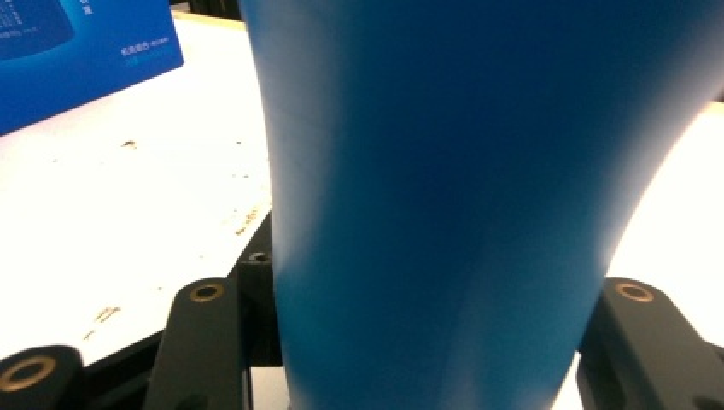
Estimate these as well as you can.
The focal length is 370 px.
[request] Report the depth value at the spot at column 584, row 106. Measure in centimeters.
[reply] Measured from the camera, the spot at column 584, row 106 is 3.7 centimeters away.
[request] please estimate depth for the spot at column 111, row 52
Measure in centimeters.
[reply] Measured from the camera, the spot at column 111, row 52 is 30.5 centimeters away.
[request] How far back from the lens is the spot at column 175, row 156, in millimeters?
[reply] The distance between the lens and the spot at column 175, row 156 is 243 millimeters.
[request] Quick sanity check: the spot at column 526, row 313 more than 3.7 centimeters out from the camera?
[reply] yes
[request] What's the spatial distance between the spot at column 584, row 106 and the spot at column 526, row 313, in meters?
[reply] The vector from the spot at column 584, row 106 to the spot at column 526, row 313 has a length of 0.030 meters.
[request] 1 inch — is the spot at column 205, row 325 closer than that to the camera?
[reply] no
